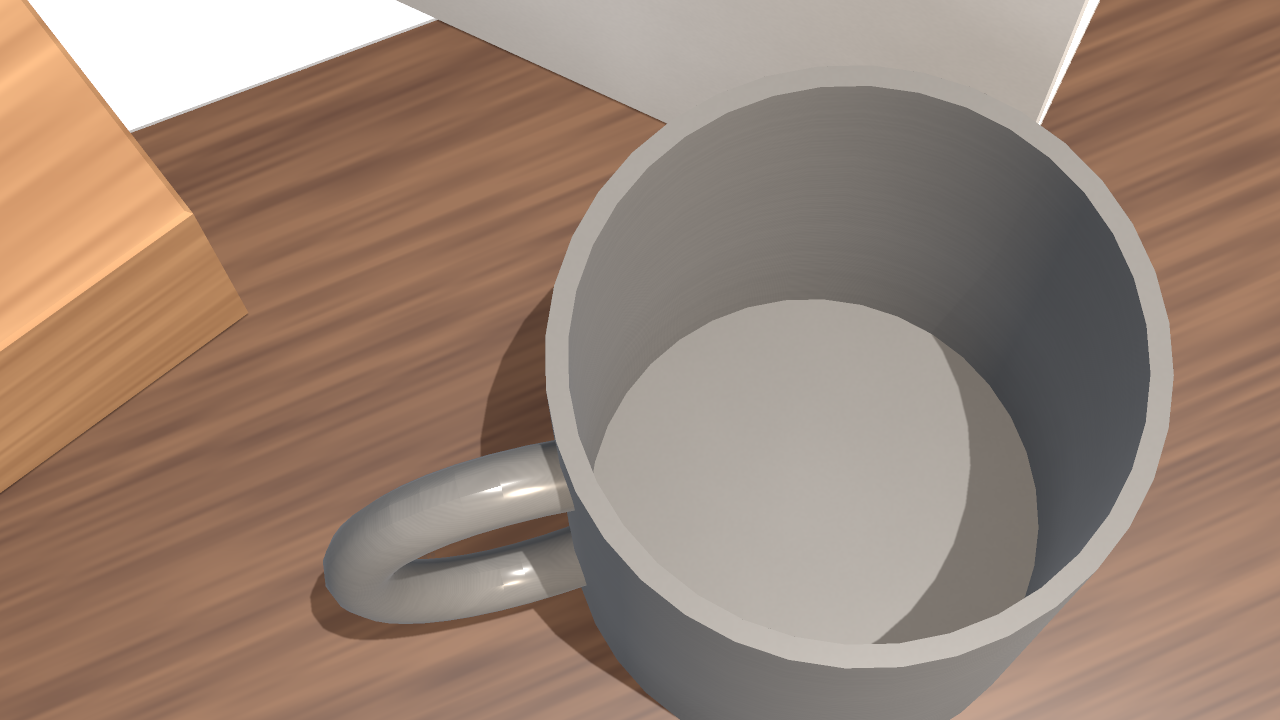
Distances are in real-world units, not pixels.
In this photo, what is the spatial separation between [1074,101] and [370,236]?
0.127 metres

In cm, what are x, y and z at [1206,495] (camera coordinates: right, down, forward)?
(9.6, 2.3, 40.7)

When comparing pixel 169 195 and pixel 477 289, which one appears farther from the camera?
pixel 477 289

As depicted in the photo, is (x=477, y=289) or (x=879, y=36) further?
(x=477, y=289)

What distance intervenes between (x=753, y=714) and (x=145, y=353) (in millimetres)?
121

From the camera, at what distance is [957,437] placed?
0.406 metres

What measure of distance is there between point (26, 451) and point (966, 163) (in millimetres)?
166

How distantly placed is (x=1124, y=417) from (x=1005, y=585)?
0.258ft

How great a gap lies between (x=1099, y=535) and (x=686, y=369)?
0.390 feet

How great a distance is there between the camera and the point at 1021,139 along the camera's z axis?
0.320 metres

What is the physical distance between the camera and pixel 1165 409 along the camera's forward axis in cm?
30.9

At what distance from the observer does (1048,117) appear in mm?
426

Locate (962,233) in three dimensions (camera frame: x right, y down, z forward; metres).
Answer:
(0.049, -0.019, 0.362)

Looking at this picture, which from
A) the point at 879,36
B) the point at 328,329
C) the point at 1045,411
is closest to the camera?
the point at 879,36

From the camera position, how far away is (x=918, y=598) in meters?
0.398

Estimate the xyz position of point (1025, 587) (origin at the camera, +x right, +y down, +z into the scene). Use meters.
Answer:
(0.064, 0.038, 0.399)

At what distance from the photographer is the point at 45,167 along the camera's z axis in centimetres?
36.7

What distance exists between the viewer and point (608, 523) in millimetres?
305

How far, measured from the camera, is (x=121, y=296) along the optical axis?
0.373 meters

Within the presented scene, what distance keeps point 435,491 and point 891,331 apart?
11.7 cm

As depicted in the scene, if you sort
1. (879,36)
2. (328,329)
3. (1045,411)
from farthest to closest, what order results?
(328,329) > (1045,411) > (879,36)

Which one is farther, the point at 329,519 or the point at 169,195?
the point at 329,519

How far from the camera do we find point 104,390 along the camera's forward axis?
15.75 inches
